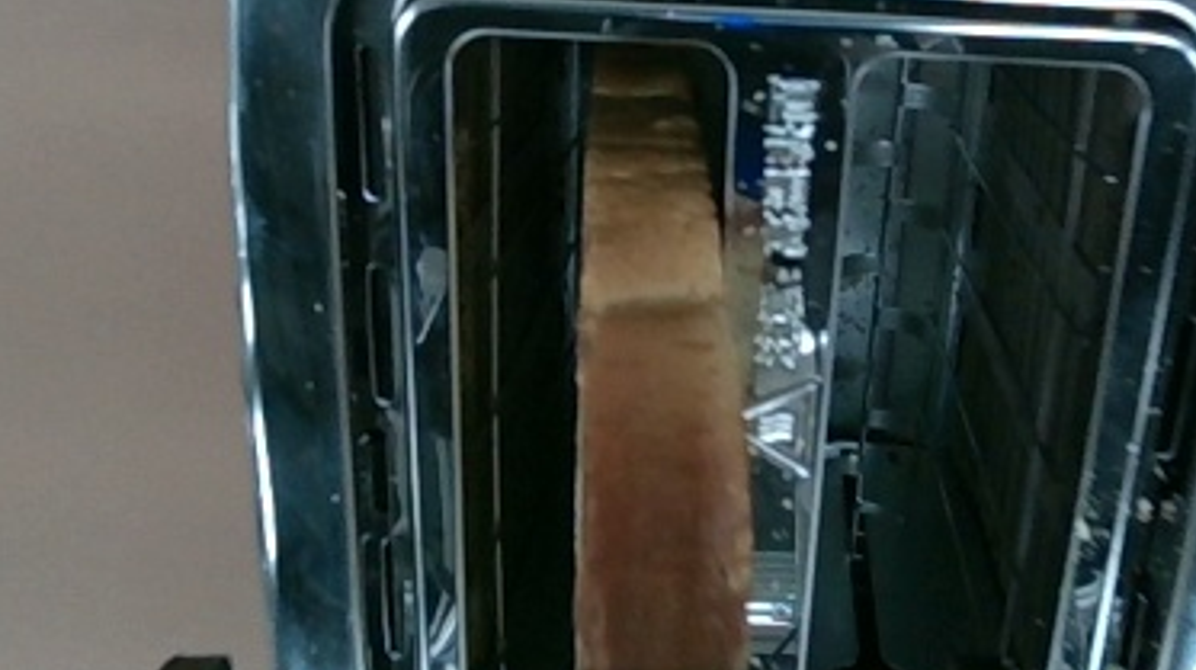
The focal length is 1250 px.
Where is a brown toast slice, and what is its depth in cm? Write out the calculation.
Location: (662, 527)
Edges: (577, 509), (753, 515)
Apparent span = sqrt((753 - 577)^2 + (515 - 509)^2) = 176 px
Real span ≈ 1.9 cm
Distance from the camera = focal length * real span / apparent span = 1250 * 1.9 / 176 = 13.5 cm
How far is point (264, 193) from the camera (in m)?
0.167
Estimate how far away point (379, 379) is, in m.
0.176
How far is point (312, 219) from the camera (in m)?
0.167
